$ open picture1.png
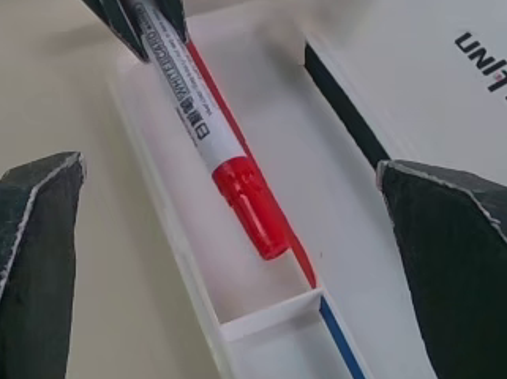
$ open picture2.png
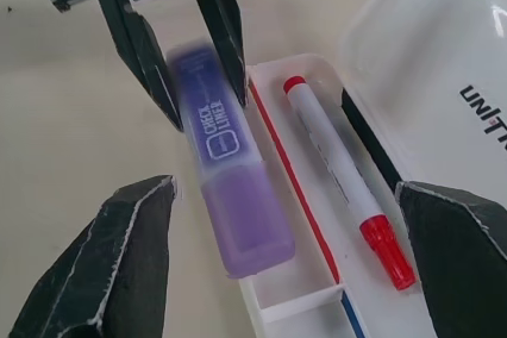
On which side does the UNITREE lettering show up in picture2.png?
right
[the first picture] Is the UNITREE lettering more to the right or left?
right
